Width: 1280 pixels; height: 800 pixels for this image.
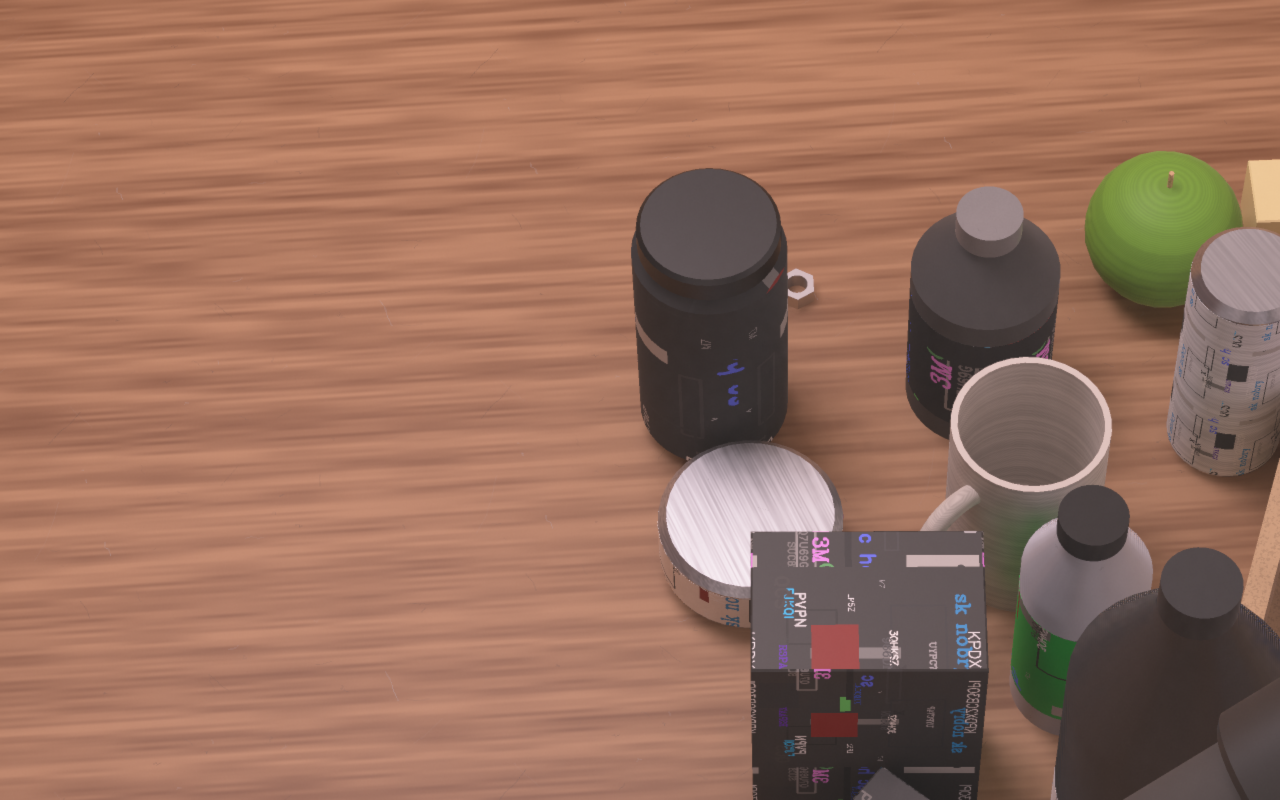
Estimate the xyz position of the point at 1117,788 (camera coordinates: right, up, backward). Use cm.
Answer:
(18.1, -14.7, -138.8)

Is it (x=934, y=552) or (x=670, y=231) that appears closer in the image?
(x=934, y=552)

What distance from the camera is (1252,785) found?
1205 mm

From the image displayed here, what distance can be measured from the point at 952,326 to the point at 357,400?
0.297m

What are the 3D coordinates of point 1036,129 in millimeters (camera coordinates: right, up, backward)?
(198, 135, -1834)

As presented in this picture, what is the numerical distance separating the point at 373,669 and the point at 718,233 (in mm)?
258

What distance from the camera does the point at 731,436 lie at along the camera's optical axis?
1706 mm

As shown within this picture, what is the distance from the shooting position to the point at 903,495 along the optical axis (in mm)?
1719

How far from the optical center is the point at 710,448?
170.0 cm

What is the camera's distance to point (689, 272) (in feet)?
5.281

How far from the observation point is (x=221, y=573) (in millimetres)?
1708

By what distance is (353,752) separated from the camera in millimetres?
1654

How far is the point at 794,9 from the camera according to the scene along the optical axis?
1.881 metres

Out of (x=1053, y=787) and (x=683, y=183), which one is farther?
(x=683, y=183)

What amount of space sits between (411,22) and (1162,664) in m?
0.685

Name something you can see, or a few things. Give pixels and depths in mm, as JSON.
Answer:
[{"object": "mug", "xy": [1019, 445], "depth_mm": 1689}, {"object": "nut", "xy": [803, 282], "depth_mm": 1782}]

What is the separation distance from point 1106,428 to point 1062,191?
9.13 inches

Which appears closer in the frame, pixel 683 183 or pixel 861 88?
pixel 683 183
